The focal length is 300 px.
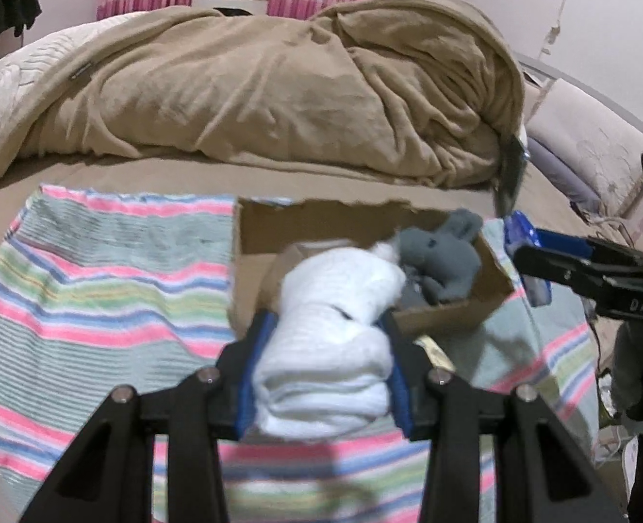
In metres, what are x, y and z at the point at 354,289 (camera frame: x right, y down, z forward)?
(0.013, 0.011, 0.116)

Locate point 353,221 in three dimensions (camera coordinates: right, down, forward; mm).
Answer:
(31, -40, 294)

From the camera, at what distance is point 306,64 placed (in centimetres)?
42.5

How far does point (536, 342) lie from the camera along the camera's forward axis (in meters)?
0.291

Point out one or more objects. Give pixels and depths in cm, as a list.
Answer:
- striped towel (96, 281): 23.1 cm
- heaped beige blanket (275, 87): 40.3 cm
- grey plush toy (445, 257): 26.6 cm
- open cardboard box (314, 223): 28.5 cm
- rolled white towel (334, 320): 9.9 cm

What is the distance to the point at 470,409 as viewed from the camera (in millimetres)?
64

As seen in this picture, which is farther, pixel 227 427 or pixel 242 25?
pixel 242 25

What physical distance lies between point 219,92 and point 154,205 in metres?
0.210

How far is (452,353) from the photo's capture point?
26.2cm

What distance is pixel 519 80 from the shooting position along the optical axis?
0.433 meters

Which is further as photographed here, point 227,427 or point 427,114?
point 427,114

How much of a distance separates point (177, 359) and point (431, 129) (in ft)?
1.834

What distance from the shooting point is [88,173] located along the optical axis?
13.84 inches

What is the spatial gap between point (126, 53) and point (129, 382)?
1.683ft

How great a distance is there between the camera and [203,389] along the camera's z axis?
0.073 m

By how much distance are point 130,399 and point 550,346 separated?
0.444 metres

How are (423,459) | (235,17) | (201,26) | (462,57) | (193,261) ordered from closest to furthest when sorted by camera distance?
(423,459) → (193,261) → (462,57) → (201,26) → (235,17)

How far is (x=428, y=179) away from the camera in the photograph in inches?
22.11
